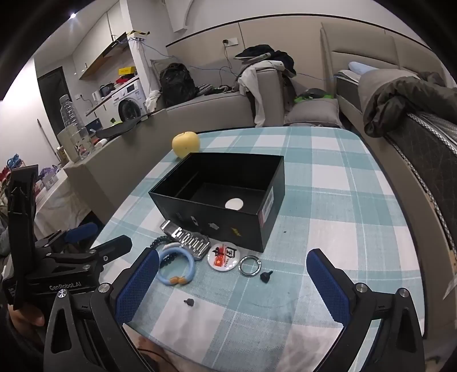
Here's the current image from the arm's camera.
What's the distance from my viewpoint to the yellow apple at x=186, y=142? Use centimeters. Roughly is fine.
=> 41 cm
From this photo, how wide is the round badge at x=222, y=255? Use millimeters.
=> 42 mm
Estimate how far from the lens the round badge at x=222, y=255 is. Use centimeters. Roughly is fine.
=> 22 cm
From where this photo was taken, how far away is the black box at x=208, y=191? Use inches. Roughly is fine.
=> 13 in
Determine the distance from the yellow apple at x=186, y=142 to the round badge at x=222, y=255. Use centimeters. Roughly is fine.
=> 31 cm
